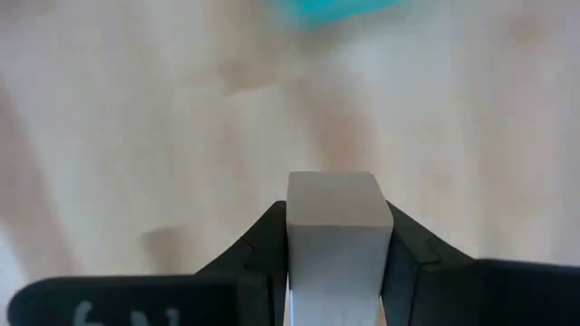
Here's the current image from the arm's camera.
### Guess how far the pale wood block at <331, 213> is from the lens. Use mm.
The pale wood block at <331, 213> is at a depth of 80mm.

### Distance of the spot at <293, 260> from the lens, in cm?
From where the picture was taken, the spot at <293, 260> is about 8.0cm away.

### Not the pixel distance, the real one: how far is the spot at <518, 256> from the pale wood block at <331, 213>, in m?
The pale wood block at <331, 213> lies at a distance from the spot at <518, 256> of about 0.226m.

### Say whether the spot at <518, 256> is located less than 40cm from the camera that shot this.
Yes.

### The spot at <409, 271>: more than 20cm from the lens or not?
No.

